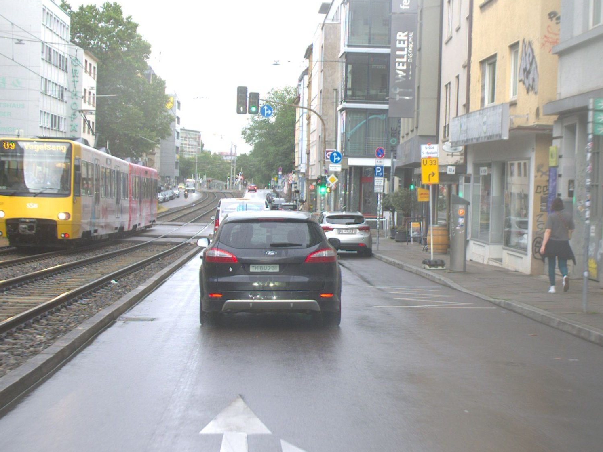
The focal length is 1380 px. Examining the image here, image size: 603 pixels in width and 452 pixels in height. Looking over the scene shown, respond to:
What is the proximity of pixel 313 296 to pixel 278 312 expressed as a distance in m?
0.46

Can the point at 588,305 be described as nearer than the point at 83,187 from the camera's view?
Yes

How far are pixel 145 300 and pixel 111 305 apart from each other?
716mm

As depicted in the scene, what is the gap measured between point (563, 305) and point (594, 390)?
8885 mm

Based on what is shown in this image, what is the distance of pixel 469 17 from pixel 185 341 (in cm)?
3104

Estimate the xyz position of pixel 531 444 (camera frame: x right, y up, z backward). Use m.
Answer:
(1.56, -1.47, -9.41)

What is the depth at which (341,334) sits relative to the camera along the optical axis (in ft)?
55.2

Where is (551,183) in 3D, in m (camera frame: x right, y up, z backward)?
(5.48, 0.92, -30.53)

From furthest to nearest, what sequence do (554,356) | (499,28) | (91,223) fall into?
1. (91,223)
2. (499,28)
3. (554,356)

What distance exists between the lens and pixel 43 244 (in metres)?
44.3

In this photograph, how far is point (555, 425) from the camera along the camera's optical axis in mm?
10227

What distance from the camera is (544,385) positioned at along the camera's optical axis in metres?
12.5

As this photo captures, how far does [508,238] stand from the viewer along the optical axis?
3602cm

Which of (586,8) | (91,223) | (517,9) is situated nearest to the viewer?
(586,8)

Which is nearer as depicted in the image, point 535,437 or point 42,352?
point 535,437

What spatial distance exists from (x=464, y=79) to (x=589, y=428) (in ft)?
121

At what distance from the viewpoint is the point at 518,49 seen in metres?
34.6

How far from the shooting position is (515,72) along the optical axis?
34.9 meters

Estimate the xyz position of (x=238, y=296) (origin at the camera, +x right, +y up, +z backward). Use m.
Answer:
(-0.75, -0.83, -16.51)

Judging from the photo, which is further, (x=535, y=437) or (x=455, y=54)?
(x=455, y=54)

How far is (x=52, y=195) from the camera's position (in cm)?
4233

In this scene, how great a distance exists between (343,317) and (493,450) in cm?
756

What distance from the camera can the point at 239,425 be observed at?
989cm
